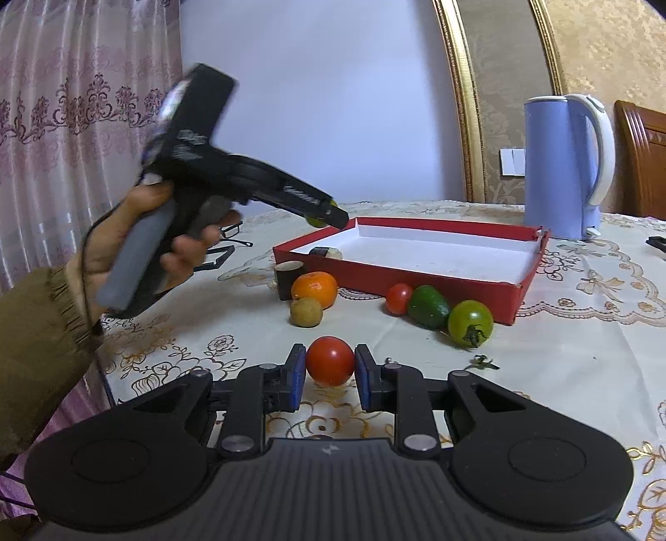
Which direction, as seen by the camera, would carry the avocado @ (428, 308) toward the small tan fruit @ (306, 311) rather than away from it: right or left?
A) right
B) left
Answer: B) left
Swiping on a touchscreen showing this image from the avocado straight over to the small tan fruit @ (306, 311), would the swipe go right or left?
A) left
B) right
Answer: A) left
